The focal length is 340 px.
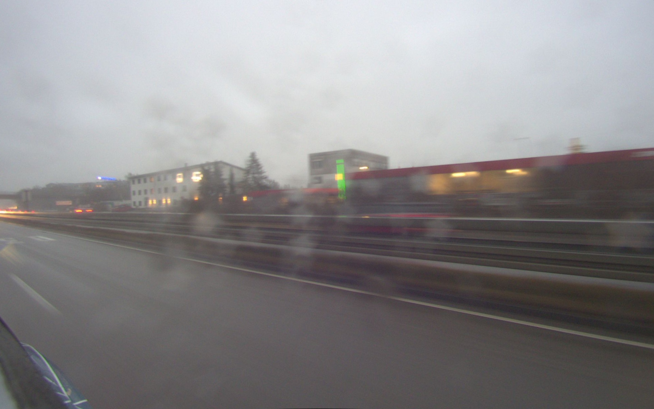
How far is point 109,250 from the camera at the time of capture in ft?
41.0

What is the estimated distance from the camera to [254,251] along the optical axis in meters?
10.1

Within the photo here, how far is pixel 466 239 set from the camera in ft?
20.6

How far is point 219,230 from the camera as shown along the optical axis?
10390mm

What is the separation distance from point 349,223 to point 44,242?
16.8 meters

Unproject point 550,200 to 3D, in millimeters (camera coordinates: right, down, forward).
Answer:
(11412, -123, 16934)

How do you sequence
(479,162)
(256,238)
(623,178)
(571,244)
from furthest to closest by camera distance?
1. (479,162)
2. (623,178)
3. (256,238)
4. (571,244)

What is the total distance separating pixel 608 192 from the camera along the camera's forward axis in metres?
15.4

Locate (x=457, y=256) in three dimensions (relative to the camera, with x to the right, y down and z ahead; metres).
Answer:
(2.26, 0.86, 5.68)

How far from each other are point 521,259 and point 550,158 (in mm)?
34471

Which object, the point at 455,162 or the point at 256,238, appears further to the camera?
the point at 455,162

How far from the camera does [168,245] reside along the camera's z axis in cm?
1228

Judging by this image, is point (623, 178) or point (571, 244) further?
point (623, 178)

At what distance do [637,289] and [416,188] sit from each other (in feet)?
54.9

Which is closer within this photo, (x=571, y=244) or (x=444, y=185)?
(x=571, y=244)

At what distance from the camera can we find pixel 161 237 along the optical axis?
15508 millimetres

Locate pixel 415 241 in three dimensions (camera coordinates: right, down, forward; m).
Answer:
(1.87, 0.74, 6.77)

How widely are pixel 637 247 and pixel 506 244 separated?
1652 millimetres

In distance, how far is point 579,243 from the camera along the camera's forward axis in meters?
5.04

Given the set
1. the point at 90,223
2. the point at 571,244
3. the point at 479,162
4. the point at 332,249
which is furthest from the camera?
the point at 479,162

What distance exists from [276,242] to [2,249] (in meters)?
12.5

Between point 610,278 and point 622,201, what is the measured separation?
1412 centimetres

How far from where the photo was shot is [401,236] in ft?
23.7
